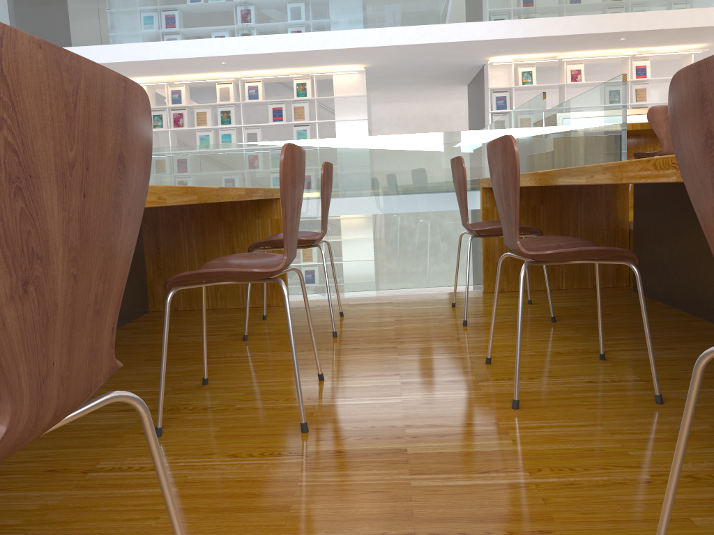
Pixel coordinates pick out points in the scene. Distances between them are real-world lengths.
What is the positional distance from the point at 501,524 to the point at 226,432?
0.74m

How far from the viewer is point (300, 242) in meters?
2.45

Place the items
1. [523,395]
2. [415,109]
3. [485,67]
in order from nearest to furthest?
[523,395], [485,67], [415,109]

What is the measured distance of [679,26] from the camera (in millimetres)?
7464

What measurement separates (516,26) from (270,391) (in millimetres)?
6961

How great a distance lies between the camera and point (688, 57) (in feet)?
28.8

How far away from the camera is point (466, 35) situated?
758cm

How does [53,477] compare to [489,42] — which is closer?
[53,477]

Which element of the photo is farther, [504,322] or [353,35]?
[353,35]

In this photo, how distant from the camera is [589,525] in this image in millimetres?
1026

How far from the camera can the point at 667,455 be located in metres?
1.27

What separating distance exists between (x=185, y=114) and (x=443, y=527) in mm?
8853

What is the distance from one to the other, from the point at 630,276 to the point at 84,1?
7509mm

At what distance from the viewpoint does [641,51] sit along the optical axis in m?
8.72

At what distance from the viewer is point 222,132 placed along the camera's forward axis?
905 centimetres

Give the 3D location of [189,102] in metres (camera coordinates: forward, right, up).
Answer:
(9.18, -2.49, 2.45)

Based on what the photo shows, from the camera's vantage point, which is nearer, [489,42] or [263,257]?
[263,257]

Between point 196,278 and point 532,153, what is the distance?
90.4 inches

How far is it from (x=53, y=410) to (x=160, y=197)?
0.96m

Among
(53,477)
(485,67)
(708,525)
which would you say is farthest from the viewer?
(485,67)

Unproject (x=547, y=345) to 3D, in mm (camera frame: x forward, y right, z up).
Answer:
(2166, 668, -275)

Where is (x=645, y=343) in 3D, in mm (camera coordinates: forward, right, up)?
(2138, 997, -262)

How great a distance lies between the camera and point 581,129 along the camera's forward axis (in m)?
3.93
